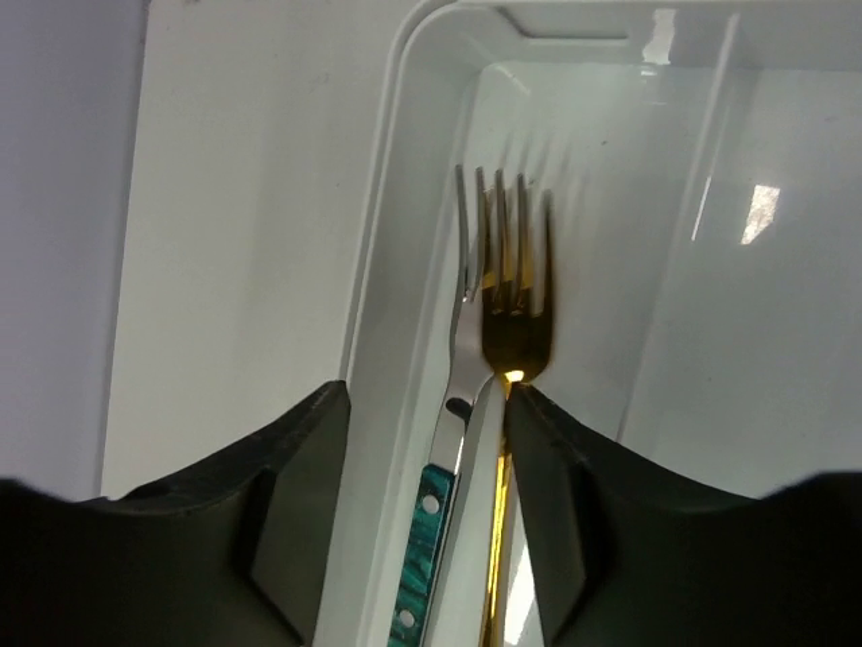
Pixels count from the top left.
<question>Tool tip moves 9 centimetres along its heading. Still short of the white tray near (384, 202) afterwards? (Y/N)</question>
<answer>N</answer>
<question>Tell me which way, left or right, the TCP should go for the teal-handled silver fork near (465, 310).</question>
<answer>right</answer>
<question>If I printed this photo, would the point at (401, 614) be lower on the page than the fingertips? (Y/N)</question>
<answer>Y</answer>
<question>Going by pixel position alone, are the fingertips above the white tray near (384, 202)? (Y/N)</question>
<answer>N</answer>
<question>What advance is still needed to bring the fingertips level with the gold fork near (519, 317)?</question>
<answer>roughly 2.8 centimetres</answer>
